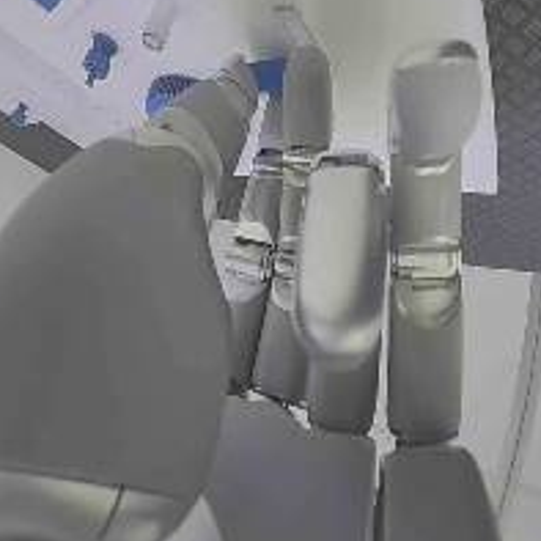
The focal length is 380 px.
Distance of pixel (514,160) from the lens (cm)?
15.8
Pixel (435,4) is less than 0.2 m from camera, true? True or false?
True
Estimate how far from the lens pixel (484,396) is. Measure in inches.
30.5
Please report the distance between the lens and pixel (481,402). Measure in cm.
77.4
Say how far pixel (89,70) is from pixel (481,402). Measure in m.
0.892
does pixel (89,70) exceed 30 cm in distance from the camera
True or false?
False
